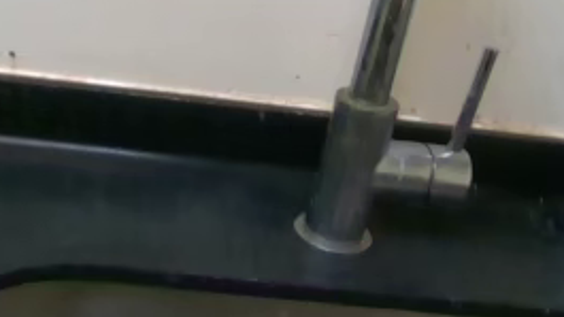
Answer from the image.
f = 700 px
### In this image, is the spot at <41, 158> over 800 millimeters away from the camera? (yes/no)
no

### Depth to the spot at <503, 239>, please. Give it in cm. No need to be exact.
Approximately 43 centimeters.

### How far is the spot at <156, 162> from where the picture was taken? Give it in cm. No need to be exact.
About 44 centimeters.

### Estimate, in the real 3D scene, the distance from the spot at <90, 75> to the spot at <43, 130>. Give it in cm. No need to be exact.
~5 centimeters

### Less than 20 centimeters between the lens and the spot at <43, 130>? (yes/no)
no

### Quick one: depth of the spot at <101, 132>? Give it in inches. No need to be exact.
Depth: 17 inches.

